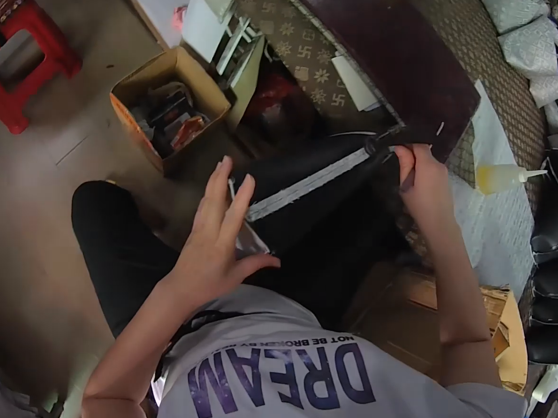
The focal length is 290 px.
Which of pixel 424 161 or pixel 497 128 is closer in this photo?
pixel 424 161

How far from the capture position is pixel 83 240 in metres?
0.503

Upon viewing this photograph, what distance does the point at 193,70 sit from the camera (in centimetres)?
77.2

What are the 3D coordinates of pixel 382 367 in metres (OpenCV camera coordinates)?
(0.099, 0.158, 0.245)

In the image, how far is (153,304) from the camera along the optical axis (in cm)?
31.0

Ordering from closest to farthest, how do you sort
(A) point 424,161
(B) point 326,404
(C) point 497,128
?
(B) point 326,404
(A) point 424,161
(C) point 497,128

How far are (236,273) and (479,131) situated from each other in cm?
66.7

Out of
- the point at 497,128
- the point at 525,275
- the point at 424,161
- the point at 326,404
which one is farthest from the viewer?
the point at 525,275

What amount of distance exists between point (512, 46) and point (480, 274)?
85.4 centimetres

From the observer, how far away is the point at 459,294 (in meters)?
0.319

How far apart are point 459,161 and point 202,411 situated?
62.1cm

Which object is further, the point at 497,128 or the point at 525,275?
the point at 525,275

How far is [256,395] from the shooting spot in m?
0.208

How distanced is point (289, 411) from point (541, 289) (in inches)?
42.94

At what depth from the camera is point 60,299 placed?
741mm

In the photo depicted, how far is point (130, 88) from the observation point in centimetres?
72.5

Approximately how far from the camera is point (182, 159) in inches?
37.89

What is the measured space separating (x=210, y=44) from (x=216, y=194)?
529 mm

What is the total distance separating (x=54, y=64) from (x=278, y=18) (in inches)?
39.03

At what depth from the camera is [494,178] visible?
1.713 feet

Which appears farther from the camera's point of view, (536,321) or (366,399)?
(536,321)

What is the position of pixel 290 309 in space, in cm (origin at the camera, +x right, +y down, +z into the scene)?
(1.8, 16.5, 46.2)

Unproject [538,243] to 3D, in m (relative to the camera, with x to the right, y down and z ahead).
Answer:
(0.908, 0.141, 0.725)
